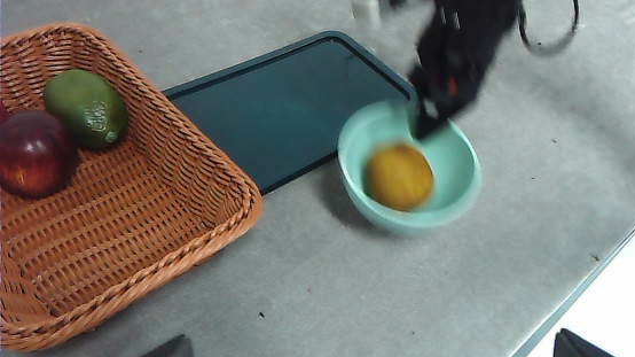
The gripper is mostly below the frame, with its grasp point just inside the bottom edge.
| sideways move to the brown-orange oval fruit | 2.0 centimetres right |
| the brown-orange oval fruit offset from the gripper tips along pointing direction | 33.7 centimetres |
